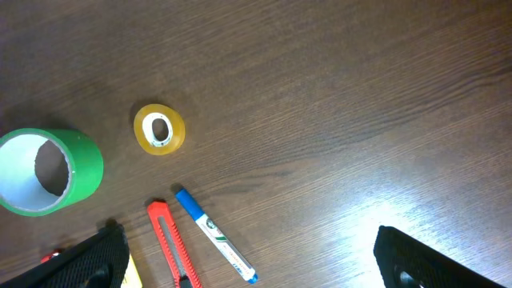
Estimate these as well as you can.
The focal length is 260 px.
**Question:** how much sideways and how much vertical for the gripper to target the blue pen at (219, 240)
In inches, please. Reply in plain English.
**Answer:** The move is 1.6 inches to the left and 6.2 inches down.

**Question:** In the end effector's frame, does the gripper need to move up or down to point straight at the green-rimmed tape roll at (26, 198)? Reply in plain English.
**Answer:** In the gripper frame, the vertical direction toward the green-rimmed tape roll at (26, 198) is down.

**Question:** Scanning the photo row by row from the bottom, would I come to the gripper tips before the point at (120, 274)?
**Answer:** No.

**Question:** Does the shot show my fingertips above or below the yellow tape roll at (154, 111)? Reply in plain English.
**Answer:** The fingertips appear below the yellow tape roll at (154, 111) in the shot.

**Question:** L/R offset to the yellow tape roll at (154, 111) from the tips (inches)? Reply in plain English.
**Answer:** 4.4 inches to the left, more or less.

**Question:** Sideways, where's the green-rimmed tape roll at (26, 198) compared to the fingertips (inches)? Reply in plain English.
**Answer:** Roughly 9.7 inches to the left for the green-rimmed tape roll at (26, 198).

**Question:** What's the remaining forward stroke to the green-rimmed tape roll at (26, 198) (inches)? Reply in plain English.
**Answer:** Close to 6.0 inches.

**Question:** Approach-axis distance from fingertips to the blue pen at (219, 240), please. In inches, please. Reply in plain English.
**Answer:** Estimated 6.1 inches.

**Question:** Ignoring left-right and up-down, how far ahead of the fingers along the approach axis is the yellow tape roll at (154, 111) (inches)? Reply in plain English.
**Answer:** 8.0 inches in the pointing direction.

